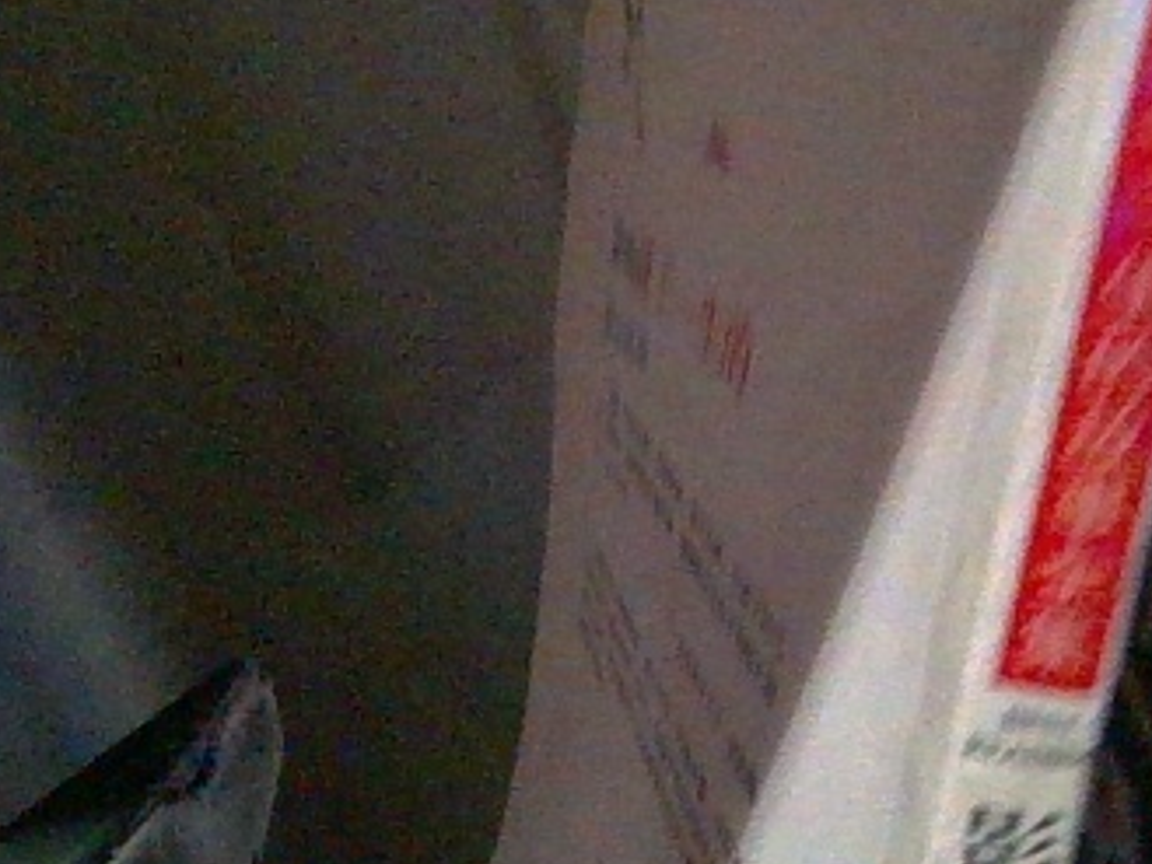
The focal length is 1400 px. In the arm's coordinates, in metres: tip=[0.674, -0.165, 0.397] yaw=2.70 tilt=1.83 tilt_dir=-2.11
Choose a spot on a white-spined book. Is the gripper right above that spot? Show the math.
White-spined book: at (989, 725)
Going straight down, the gripper lands at: (828, 722)
Offset right in the image ≈ 0.010 m
Offset up in the image ≈ -0.026 m
Image right, in the arm's axes = (cos(yaw), sin(yaw)) = (cos(2.70), sin(2.70)) = (-0.904, 0.427)
Image up, in the arm's axes = (-sin(yaw), cos(yaw)) = (-0.427, -0.904)
Move = offset right * image right + offset up * image up = 0.010 * (-0.904, 0.427) + (-0.026) * (-0.427, -0.904) = (0.002, 0.028) m
New position = tip + move = (0.674, -0.165) + (0.002, 0.028) = (0.676, -0.137) m
Length of the move = sqrt(0.002^2 + 0.028^2) = 0.028 m
Lined up (within 0.02 m)? 0.028 >= 0.02, so no
